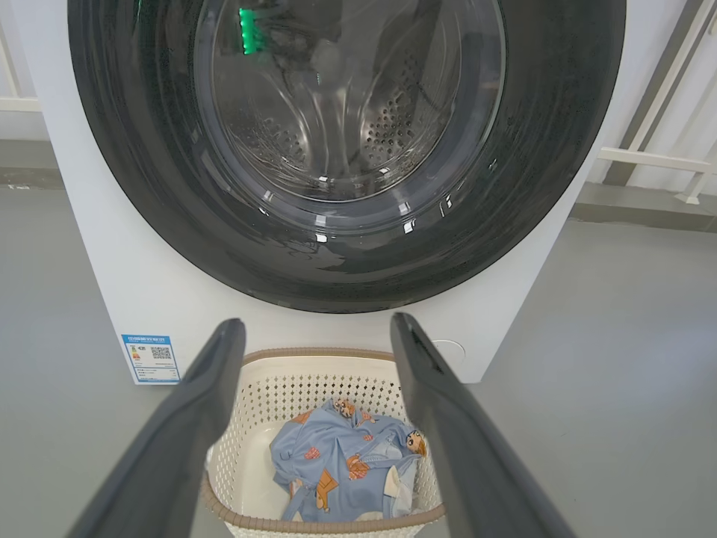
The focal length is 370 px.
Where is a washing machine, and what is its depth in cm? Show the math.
Pixel: (324, 150)
Opposite edges: (67, 192), (578, 192)
Size in the image = 578 − 67 = 511 px
Physical size ≈ 57.3 cm
Distance = focal length × physical size ÷ size in the image = 370 × 57.3 ÷ 511 = 41.5 cm
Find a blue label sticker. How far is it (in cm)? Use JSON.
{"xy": [148, 348], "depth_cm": 51.5}
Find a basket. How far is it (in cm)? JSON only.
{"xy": [297, 376], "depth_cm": 52.4}
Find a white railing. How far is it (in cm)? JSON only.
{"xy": [9, 105], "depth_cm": 102.6}
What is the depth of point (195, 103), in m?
0.345
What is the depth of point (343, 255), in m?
0.430
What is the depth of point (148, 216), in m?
0.376
